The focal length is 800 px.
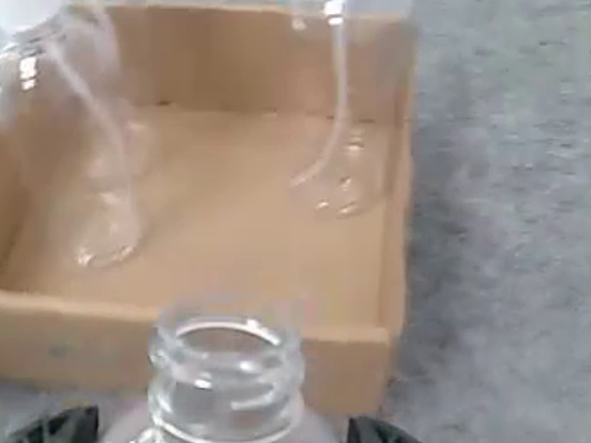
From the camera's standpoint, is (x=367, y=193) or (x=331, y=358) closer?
(x=331, y=358)

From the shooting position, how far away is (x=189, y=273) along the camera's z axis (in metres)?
0.32

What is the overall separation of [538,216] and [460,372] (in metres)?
0.08

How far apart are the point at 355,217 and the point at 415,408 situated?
0.09 m

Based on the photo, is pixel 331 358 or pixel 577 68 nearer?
pixel 331 358

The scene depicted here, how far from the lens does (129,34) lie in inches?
13.44

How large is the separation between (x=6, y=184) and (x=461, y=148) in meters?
0.19

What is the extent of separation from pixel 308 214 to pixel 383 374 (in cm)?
10.3

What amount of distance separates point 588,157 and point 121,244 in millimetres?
199

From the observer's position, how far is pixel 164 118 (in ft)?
1.24

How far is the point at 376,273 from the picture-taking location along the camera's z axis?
0.31 meters

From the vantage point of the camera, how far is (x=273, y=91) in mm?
370

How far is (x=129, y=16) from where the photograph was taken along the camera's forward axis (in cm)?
33.6

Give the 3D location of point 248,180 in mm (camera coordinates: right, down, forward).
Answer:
(-20, -18, 350)

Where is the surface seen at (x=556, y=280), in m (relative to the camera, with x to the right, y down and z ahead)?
(0.095, 0.022, 0.305)

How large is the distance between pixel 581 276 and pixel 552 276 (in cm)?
1.0

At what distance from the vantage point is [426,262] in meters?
0.31

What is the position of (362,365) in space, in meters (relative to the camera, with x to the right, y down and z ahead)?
(0.020, 0.044, 0.245)

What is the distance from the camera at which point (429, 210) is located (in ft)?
1.09

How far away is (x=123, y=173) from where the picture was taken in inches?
12.65

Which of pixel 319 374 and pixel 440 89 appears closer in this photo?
pixel 319 374
